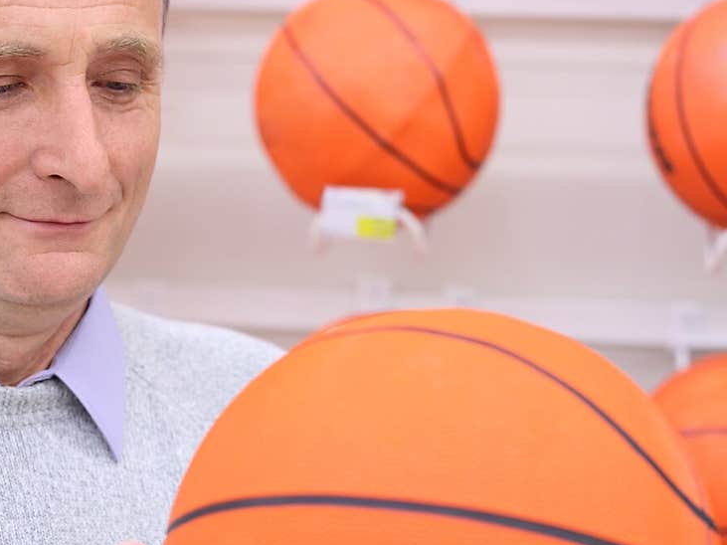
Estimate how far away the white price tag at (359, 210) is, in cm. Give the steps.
Endpoints: (317, 211), (400, 214)
Physical size ≈ 12.9 cm
Apparent size = sqrt((400 - 317)^2 + (214 - 211)^2) = 83 px
Focal length ≈ 1430 px
Distance from the camera = focal length * physical size / apparent size = 1430 * 12.9 / 83 = 222.3 cm
